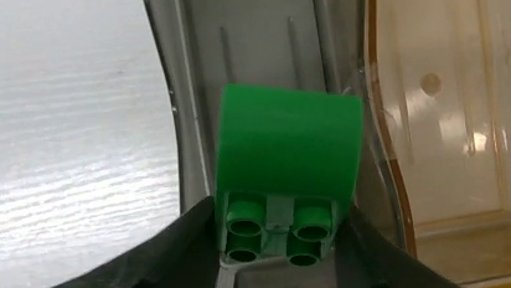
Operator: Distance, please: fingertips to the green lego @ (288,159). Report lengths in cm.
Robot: 3.5 centimeters from the fingertips.
